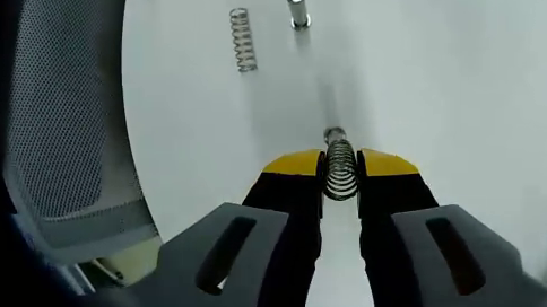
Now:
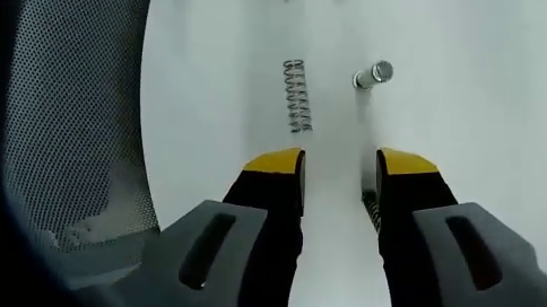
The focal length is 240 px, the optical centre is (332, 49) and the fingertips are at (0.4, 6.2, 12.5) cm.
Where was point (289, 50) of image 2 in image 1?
[235, 3]
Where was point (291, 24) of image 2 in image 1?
out of view
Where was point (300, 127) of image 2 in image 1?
[246, 67]
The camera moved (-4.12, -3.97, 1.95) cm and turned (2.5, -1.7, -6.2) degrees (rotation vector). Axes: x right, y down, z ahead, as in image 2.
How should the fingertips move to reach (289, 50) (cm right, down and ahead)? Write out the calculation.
Match in image 1: (235, 3)
Lens distortion: too large to triangulate
Depth ≈ 18.2 cm
Right of the camera = (x - centre x) · depth / focal length = (289 - 332) · 18.2 / 240 = -3.3 cm
Down from the camera = (y - centre y) · depth / focal length = (50 - 49) · 18.2 / 240 = 0.1 cm
Offset = (right, down, depth) - fingertips = (-3.3, 0.1, 18.2) - (0.4, 6.2, 12.5) = (-3.7, -6.1, 5.7) cm
Between the fingers? no
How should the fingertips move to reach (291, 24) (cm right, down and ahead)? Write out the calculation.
Match in image 1: out of view, so can't triangulate
Depth ≈ 18.7 cm
Right of the camera = (x - centre x) · depth / focal length = (291 - 332) · 18.7 / 240 = -3.2 cm
Down from the camera = (y - centre y) · depth / focal length = (24 - 49) · 18.7 / 240 = -1.9 cm
Offset = (right, down, depth) - fingertips = (-3.2, -1.9, 18.7) - (0.4, 6.2, 12.5) = (-3.6, -8.1, 6.2) cm
Between the fingers? no
